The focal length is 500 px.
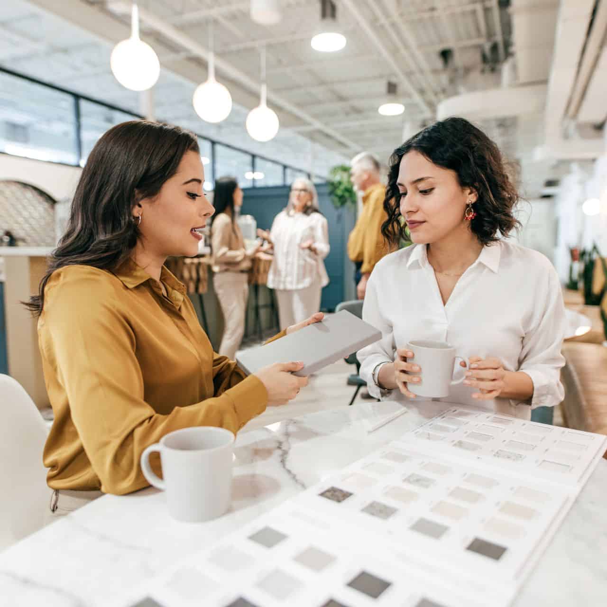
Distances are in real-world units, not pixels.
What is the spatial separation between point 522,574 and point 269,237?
4.09 metres

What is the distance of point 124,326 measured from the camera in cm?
89

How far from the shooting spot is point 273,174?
17.6 metres

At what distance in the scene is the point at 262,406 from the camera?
0.90 meters

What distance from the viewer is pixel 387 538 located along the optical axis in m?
0.61

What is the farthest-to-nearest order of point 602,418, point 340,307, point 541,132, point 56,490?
point 541,132
point 340,307
point 602,418
point 56,490

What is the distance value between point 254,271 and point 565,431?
427 cm

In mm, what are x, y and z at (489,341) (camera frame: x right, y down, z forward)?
(486, 99, 1304)

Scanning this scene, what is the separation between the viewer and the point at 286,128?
35.4 feet

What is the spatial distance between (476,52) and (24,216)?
705cm

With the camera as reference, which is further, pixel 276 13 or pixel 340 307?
pixel 276 13

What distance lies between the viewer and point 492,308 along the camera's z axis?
51.9 inches

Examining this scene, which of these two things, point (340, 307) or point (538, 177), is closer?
point (340, 307)

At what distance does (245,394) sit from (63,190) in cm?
739

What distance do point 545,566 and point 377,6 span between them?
19.2ft

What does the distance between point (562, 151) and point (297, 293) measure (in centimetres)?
584

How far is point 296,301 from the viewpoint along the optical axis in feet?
14.2

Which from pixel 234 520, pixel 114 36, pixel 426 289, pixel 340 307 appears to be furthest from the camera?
pixel 114 36

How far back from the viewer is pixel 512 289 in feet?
4.35

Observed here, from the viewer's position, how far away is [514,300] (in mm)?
1317

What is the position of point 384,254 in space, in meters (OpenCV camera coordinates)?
(0.34, -0.20, 2.08)

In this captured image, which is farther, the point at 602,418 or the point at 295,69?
the point at 295,69

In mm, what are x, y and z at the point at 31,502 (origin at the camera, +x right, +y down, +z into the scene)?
(-561, 411, 1028)
